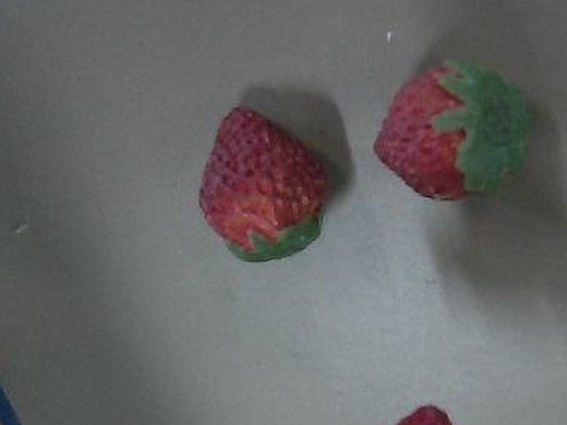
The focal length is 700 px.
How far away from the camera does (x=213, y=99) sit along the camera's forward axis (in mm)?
194

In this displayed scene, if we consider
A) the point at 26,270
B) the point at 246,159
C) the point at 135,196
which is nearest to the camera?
the point at 246,159

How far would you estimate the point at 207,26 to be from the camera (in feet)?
0.613

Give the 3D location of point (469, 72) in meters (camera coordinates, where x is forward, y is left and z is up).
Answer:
(0.147, -0.039, 0.030)

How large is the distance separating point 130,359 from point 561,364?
0.458 feet

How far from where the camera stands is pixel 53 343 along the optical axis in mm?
249

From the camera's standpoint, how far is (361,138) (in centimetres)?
18.2

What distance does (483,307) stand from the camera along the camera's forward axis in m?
0.185

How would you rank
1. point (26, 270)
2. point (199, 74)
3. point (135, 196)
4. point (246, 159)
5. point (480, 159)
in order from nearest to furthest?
point (480, 159) < point (246, 159) < point (199, 74) < point (135, 196) < point (26, 270)

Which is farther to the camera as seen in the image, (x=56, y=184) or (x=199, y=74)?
(x=56, y=184)

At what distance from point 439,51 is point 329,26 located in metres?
0.028

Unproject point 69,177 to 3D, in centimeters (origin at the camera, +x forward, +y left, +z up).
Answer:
(22.0, 6.5, 1.0)

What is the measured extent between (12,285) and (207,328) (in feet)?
0.238

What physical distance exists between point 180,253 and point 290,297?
0.121 ft

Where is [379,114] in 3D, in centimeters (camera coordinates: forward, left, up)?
(17.8, -2.5, 2.5)

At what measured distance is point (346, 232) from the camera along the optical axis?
0.193 m

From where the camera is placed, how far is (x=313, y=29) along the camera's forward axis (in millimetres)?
177

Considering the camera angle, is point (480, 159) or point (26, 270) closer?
point (480, 159)

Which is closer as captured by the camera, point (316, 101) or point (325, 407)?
point (316, 101)

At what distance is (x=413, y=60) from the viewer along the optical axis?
6.71 inches

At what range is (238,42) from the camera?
0.608ft

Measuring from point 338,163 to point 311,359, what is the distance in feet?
0.210

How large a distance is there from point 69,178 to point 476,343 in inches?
5.18
